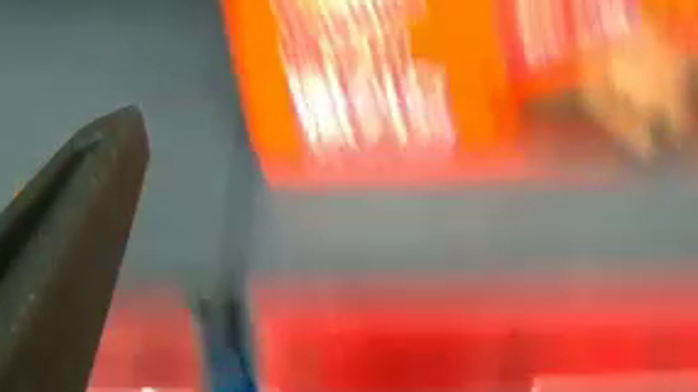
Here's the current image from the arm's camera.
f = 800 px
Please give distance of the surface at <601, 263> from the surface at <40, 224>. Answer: Estimated: 17.8 cm.
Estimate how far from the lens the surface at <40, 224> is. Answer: Its depth is about 9.8 cm.
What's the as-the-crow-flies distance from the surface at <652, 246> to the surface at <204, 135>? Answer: Around 15.0 cm, point to point.
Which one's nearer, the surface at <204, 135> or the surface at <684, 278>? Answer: Closer: the surface at <684, 278>
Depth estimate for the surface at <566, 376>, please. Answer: Roughly 24.2 cm from the viewpoint.
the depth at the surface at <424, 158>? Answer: Looks like 26.0 cm.
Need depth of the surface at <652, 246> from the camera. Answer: About 23.8 cm from the camera.
